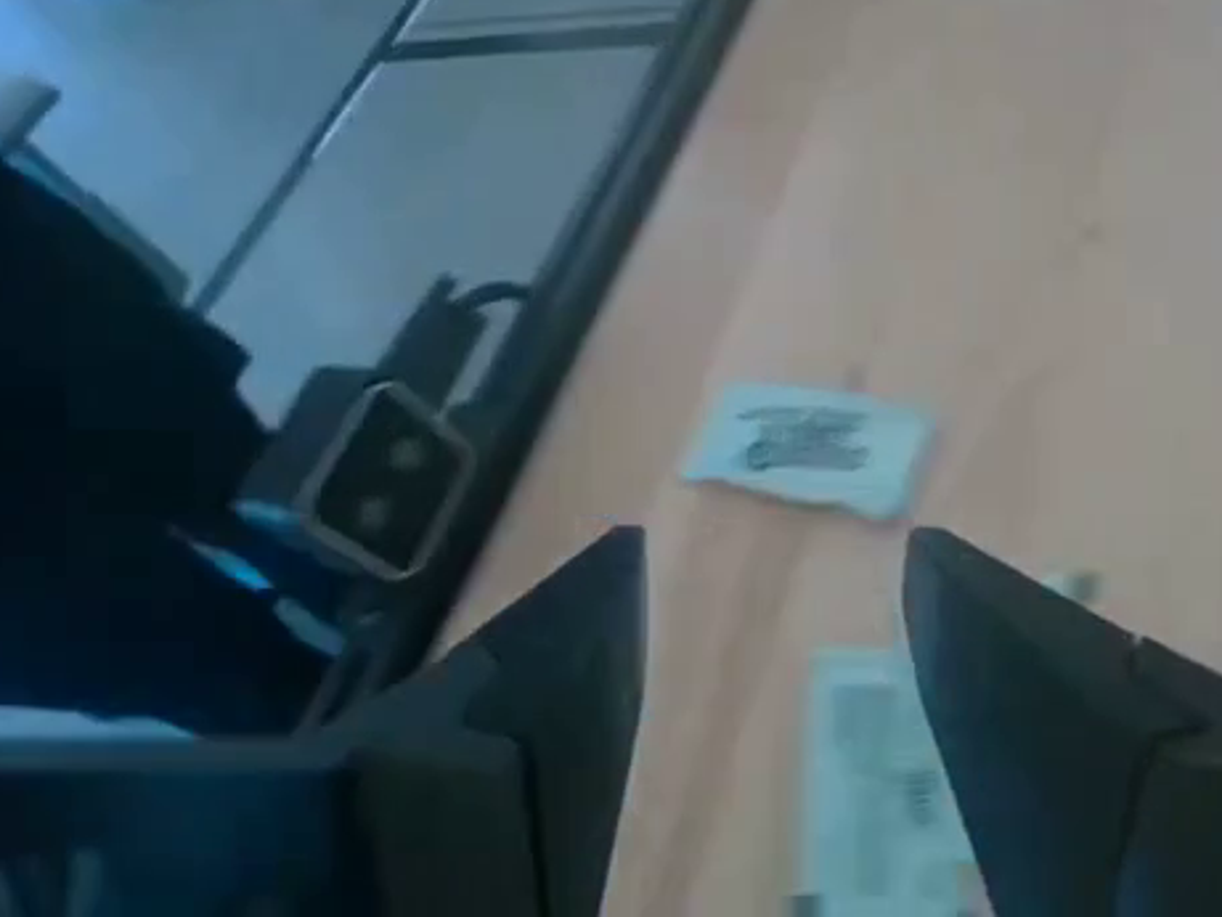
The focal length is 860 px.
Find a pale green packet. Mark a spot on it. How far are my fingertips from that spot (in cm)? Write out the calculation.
Where the fingertips would meet: pixel (784, 583), depth ~ 10.9 cm
Pale green packet: pixel (823, 449), depth ~ 22.9 cm
Ahead = object depth - fingertip depth = 22.9 - 10.9 = 12.0 cm
Right of the fingertips ~ 2.2 cm
Down from the fingertips ~ -1.5 cm
Distance = sqrt(ahead**2 + right**2 + down**2) = sqrt(12.0**2 + 2.2**2 + (-1.5)**2) = 12.3 cm
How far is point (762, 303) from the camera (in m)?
0.264
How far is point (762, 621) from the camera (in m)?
0.211
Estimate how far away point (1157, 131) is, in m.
0.246
